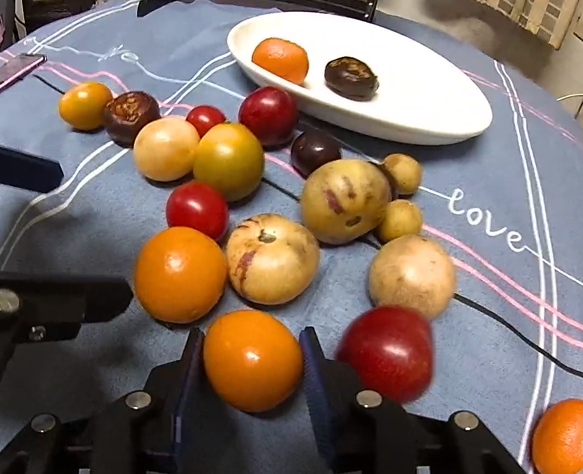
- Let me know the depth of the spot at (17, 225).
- around 0.146 m
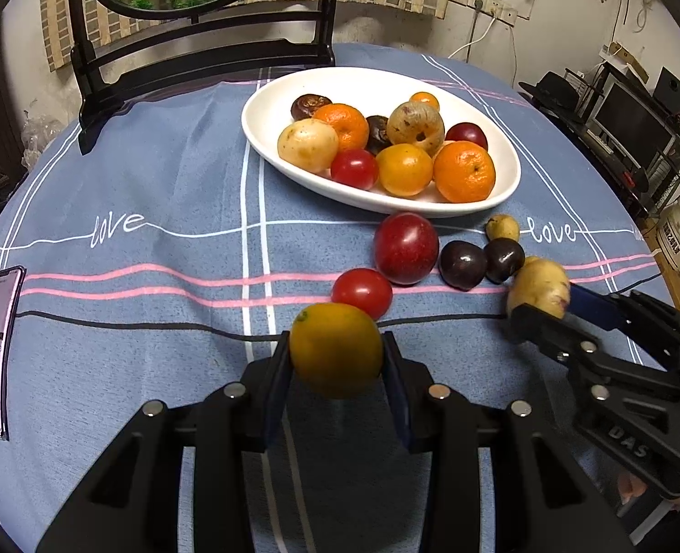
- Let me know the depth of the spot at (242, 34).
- around 0.633 m
